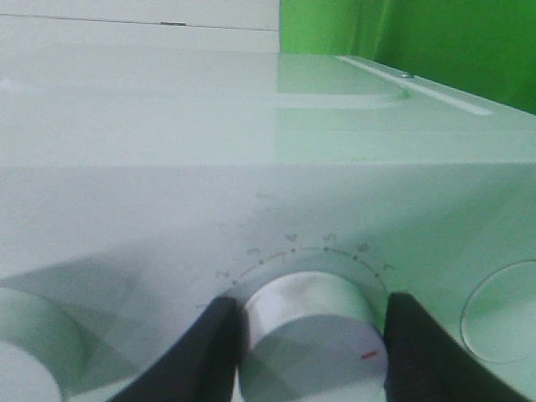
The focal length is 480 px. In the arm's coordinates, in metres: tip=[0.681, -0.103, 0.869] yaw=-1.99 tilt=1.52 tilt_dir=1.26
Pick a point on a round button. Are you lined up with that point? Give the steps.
Round button: pixel (521, 307)
Spot straight below the gripper: (307, 336)
Offset right in the image ≈ -0.007 m (measured parallel to the ground, though from here the point appears right of the landing spot)
Offset up in the image ≈ 0.003 m
Image right, in the arm's axes = (cos(yaw), sin(yaw)) = (cos(-1.99), sin(-1.99)) = (-0.407, -0.913)
Image up, in the arm's axes = (-sin(yaw), cos(yaw)) = (0.913, -0.407)
Move = offset right * image right + offset up * image up = -0.007 * (-0.407, -0.913) + 0.003 * (0.913, -0.407) = (0.006, 0.005) m
Target = tip + move = (0.681, -0.103) + (0.006, 0.005) = (0.687, -0.098) m
Distance to move = sqrt(0.006^2 + 0.005^2) = 0.008 m
Lined up (within 0.02 m)? 0.008 < 0.02, so yes
